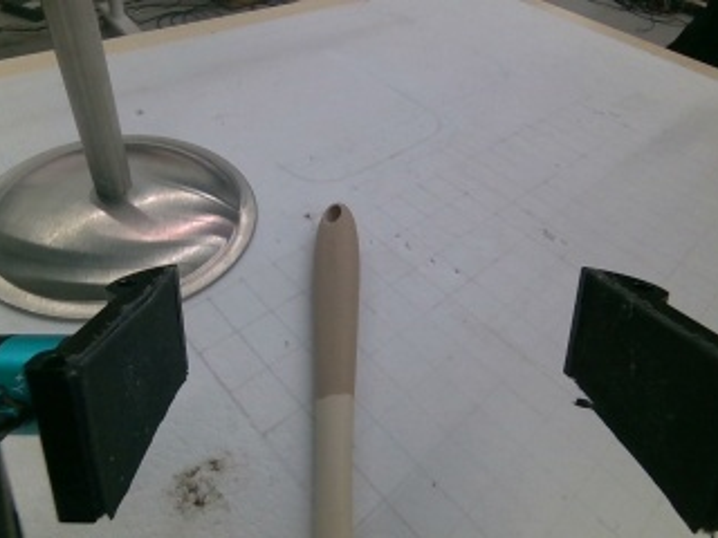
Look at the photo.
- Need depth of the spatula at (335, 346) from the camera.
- 21.3 cm
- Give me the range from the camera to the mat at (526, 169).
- 35.1 cm
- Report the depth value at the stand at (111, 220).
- 24.0 cm
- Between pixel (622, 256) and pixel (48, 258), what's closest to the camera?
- pixel (48, 258)
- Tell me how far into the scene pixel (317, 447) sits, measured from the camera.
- 18.8 cm
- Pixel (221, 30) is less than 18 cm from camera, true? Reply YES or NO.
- NO
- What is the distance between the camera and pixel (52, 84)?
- 33.9 cm
